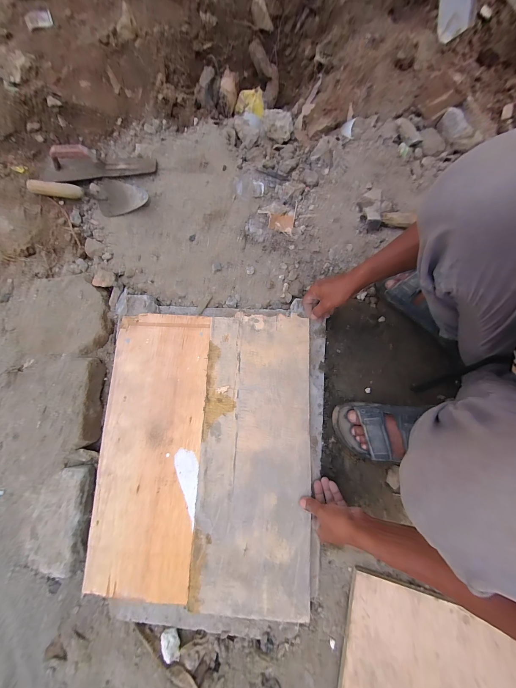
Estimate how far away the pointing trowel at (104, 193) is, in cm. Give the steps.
Edges: (30, 192), (146, 192)
Real size: about 29.7 cm
Size in pixels = 146 - 30 = 116 px
Focal length: about 240 px
Depth = focal length * real size / size in pixels = 240 * 29.7 / 116 = 61.4 cm
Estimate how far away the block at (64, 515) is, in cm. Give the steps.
Edges: (68, 467), (51, 578)
Real size: about 23.7 cm
Size in pixels = sqrt((68 - 51)^2 + (578 - 467)^2) = 112 px
Depth = focal length * real size / size in pixels = 240 * 23.7 / 112 = 50.8 cm
